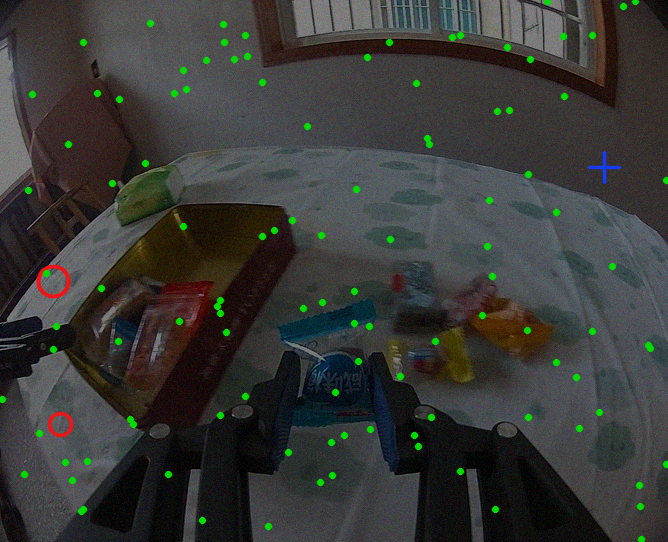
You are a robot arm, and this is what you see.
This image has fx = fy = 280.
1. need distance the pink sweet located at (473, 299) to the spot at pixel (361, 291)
roughly 9.9 cm
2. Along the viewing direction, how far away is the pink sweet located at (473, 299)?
roughly 18.9 cm
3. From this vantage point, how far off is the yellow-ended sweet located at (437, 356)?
roughly 16.8 cm
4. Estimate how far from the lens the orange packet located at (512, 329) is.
roughly 16.8 cm
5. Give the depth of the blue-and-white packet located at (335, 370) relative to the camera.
roughly 10.0 cm
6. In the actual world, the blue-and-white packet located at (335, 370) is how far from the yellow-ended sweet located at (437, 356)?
roughly 9.7 cm
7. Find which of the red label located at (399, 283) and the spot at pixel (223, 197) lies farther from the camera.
the spot at pixel (223, 197)
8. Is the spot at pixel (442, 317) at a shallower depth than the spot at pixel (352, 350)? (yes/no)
no
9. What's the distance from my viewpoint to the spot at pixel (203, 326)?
roughly 17.0 cm
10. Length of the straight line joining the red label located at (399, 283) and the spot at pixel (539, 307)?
roughly 14.4 cm
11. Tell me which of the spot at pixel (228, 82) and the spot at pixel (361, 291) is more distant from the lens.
the spot at pixel (228, 82)
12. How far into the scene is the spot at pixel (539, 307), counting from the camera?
roughly 21.0 cm
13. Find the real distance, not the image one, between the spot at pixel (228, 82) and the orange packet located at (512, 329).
roughly 158.0 cm
